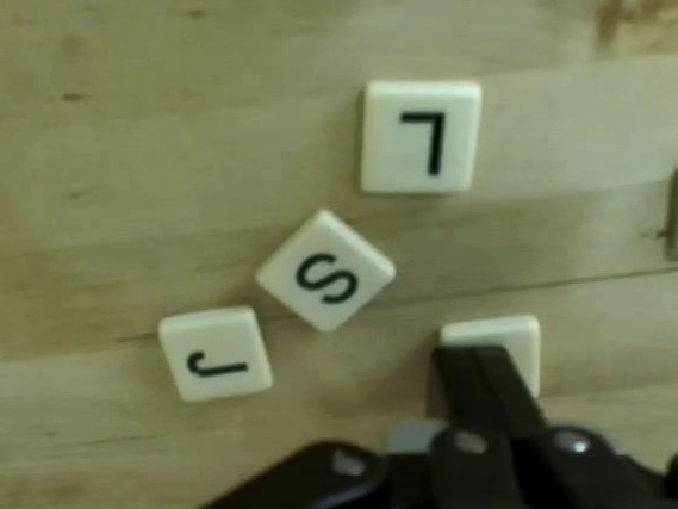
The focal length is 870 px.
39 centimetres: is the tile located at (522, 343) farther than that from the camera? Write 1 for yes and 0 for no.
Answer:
0
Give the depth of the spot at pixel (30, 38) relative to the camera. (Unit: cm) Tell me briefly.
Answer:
From where the picture was taken, the spot at pixel (30, 38) is about 13.9 centimetres away.
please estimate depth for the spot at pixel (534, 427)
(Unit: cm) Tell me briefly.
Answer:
The camera is separated from the spot at pixel (534, 427) by 13.5 centimetres.
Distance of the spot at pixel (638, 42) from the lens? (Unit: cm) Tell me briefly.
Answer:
The z-distance from the camera to the spot at pixel (638, 42) is 14.5 centimetres.
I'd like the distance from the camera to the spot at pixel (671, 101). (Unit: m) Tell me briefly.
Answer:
The depth of the spot at pixel (671, 101) is 0.150 metres.
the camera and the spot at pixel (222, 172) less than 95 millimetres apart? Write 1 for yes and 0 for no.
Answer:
0
